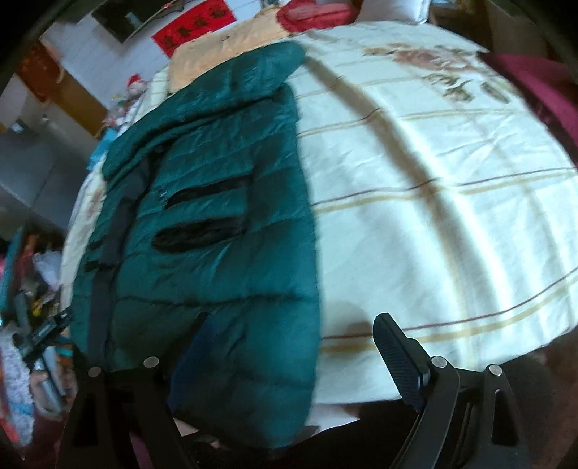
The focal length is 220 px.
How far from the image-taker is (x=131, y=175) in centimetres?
30.0

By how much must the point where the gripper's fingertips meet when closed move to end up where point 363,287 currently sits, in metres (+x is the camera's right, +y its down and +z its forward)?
(0.044, -0.017, 0.002)

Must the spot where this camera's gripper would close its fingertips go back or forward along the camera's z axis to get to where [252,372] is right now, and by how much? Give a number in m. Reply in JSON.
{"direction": "back", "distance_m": 0.023}

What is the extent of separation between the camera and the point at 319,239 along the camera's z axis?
0.505 ft

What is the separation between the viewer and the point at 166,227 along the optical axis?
187mm

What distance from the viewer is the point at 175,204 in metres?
0.196

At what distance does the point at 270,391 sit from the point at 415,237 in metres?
0.127

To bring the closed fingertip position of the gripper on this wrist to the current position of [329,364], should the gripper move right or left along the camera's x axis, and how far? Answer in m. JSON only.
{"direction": "right", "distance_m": 0.022}

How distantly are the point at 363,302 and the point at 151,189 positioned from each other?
0.267m

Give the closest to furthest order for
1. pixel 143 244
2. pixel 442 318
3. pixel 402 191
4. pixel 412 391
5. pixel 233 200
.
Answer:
pixel 412 391 → pixel 442 318 → pixel 402 191 → pixel 233 200 → pixel 143 244

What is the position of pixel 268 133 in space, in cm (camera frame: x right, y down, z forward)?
(-2.1, -11.2, 18.1)

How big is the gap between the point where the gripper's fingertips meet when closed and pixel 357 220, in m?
0.078

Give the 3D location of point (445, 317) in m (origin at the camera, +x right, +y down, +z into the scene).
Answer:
(0.091, 0.036, 0.105)

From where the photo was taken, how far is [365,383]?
0.109m

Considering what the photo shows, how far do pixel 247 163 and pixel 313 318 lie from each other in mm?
136

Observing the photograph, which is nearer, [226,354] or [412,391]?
[412,391]

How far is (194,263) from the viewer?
0.151 m

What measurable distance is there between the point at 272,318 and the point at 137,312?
13.2 centimetres

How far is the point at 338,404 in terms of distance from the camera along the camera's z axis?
0.112 metres

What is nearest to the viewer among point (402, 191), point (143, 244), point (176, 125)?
point (402, 191)

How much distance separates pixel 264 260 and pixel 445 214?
123mm

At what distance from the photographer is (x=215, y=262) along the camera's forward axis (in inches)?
5.58

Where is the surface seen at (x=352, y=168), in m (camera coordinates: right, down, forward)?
(0.049, -0.071, 0.166)

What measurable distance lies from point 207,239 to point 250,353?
0.298ft

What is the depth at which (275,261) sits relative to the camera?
0.125 meters

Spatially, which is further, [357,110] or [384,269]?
[357,110]

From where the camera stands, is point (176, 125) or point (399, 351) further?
point (176, 125)
